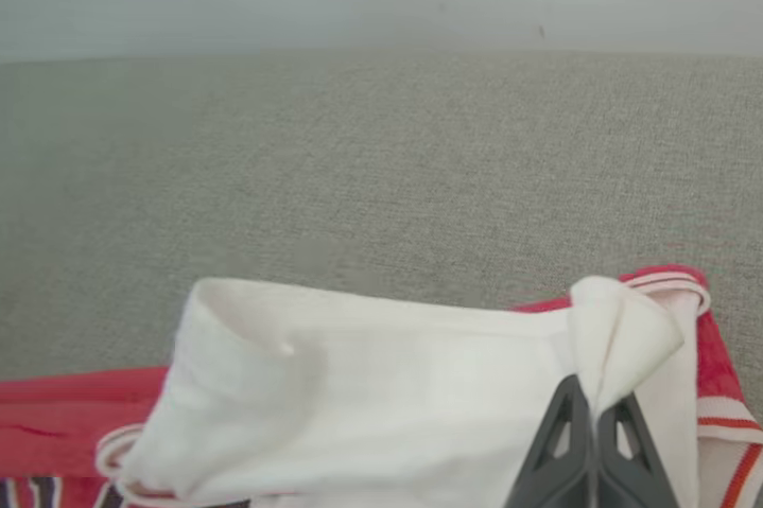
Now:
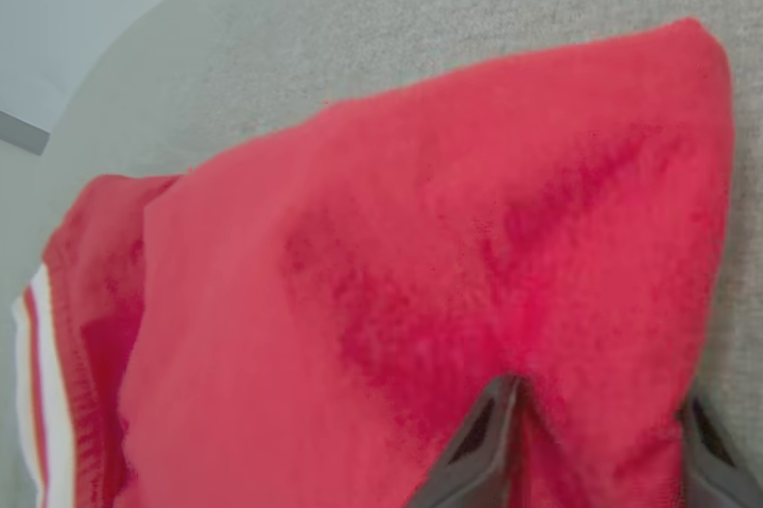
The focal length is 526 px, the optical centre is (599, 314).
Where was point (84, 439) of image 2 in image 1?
out of view
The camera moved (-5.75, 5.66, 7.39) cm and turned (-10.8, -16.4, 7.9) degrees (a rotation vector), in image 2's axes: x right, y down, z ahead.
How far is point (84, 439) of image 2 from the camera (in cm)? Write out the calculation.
Same point in image 1: out of view, so can't triangulate
Estimated depth ≈ 13.3 cm
